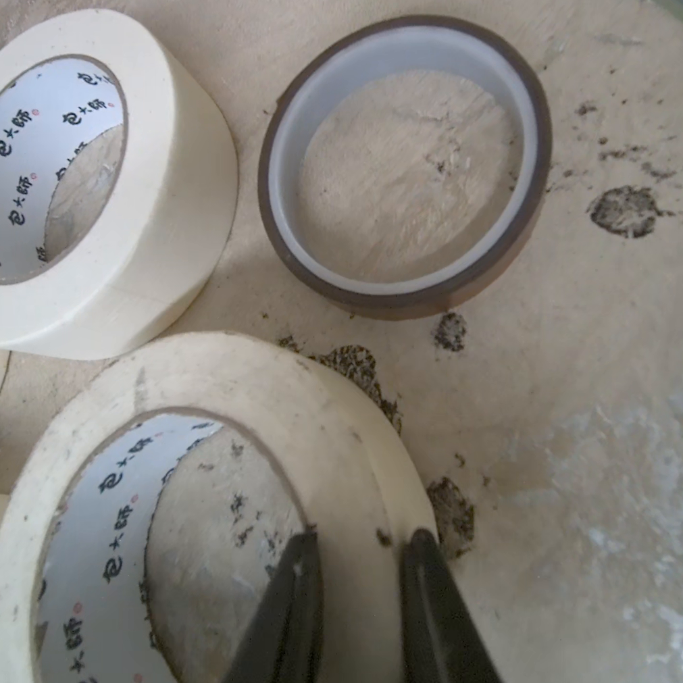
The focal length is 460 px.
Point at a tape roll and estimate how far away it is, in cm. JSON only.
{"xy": [84, 76], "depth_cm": 17.4}
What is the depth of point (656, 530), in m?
0.112
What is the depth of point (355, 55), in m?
0.155
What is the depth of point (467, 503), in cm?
12.5
